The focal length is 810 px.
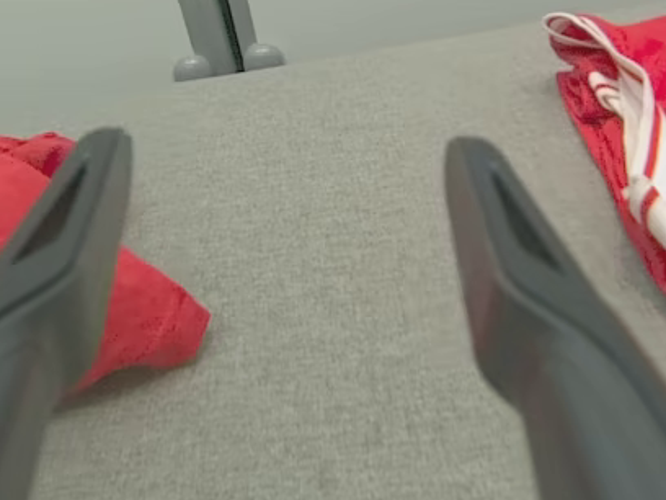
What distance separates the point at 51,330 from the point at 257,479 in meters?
0.171

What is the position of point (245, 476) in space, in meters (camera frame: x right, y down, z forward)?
(-0.026, 0.064, 0.243)

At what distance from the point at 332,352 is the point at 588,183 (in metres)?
0.126

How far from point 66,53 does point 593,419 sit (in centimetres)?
74.0

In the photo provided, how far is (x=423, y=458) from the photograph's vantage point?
0.239 metres

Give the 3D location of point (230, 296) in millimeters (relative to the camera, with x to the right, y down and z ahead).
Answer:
(-38, 16, 297)

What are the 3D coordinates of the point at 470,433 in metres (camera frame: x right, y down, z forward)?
(0.039, 0.052, 0.243)

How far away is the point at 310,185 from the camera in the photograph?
0.344 m

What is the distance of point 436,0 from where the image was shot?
2.322 ft

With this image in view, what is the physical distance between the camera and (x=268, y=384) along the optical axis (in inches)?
10.46

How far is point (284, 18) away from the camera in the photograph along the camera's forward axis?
718 millimetres

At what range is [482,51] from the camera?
421mm

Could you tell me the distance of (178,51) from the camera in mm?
733

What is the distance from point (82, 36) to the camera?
2.359 ft

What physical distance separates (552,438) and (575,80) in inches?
12.19

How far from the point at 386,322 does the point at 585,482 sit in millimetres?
205

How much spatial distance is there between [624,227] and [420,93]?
136mm

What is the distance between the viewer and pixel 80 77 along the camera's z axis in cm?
74.6
